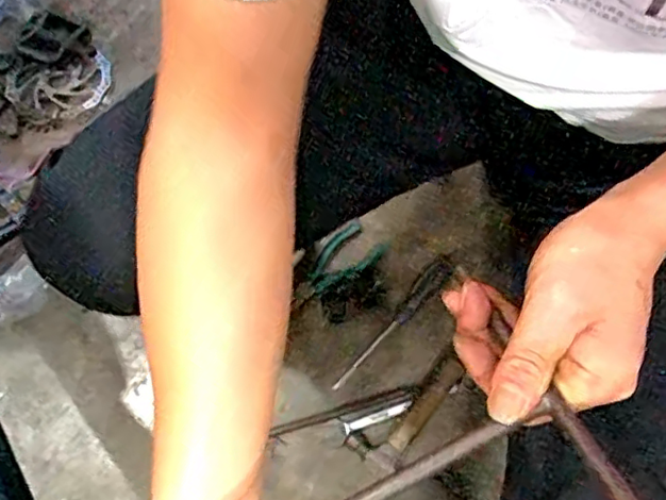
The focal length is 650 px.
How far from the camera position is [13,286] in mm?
895

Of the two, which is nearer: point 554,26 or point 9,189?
point 554,26

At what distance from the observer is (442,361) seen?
0.835 meters

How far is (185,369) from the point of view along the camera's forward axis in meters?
0.345

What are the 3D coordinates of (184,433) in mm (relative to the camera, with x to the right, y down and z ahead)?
(-80, 99, 349)

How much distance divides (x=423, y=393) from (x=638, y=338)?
0.540 meters

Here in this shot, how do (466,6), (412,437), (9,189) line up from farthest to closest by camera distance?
(9,189), (412,437), (466,6)

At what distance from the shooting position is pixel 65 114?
3.181 feet

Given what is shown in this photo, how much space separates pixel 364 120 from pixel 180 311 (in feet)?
0.845

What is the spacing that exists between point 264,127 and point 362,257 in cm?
56.6

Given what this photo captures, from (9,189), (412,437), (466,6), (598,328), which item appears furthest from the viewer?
(9,189)

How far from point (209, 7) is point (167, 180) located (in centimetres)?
8.9

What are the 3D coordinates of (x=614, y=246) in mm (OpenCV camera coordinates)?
(135, -2, 309)

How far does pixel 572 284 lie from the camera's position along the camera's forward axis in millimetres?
298

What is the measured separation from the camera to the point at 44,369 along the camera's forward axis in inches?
33.99

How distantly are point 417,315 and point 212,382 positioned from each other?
54.7 cm

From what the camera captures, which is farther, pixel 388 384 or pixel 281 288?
pixel 388 384

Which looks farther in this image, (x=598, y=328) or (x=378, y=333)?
(x=378, y=333)

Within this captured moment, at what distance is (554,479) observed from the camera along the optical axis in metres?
0.577

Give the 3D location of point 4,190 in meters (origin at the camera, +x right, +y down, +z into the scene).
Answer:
(-0.458, -0.082, 0.901)

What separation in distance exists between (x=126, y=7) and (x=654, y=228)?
91.6 cm

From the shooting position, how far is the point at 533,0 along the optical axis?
13.43 inches

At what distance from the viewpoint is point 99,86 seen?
3.243 ft
